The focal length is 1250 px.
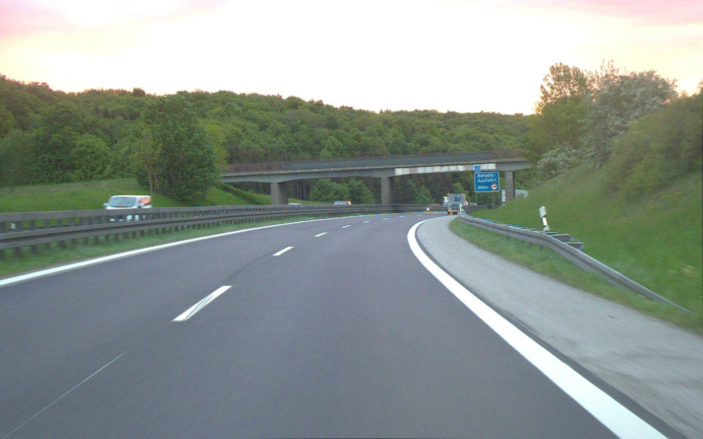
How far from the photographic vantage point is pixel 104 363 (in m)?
11.5

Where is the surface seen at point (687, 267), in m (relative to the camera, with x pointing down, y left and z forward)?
(0.89, -5.76, 21.39)

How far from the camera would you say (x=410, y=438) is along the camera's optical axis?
8.12 meters

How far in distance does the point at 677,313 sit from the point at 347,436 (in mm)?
8720

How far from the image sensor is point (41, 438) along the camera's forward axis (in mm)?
7923

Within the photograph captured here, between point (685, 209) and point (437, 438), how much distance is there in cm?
2909

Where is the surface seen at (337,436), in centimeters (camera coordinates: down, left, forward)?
(143, 8, 813)

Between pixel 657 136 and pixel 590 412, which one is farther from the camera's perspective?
pixel 657 136

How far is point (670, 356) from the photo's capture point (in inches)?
483

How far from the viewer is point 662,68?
235 feet

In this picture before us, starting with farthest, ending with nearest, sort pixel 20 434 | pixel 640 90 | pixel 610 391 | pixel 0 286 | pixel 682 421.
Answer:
pixel 640 90 → pixel 0 286 → pixel 610 391 → pixel 682 421 → pixel 20 434

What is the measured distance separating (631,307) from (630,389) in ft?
24.5

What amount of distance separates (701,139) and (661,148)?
13.1 ft

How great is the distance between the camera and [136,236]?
3956 centimetres

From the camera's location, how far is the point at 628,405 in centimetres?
933

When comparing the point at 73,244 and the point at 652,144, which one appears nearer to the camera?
the point at 73,244

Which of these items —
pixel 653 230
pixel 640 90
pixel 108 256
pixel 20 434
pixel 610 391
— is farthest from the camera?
pixel 640 90

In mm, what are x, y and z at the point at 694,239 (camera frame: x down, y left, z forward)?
(526, -7622, 27722)

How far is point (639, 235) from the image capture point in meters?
32.8

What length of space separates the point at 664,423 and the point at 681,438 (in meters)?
0.62

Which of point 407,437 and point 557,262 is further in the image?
point 557,262

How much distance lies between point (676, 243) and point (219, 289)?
39.3 ft

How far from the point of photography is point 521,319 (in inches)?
627
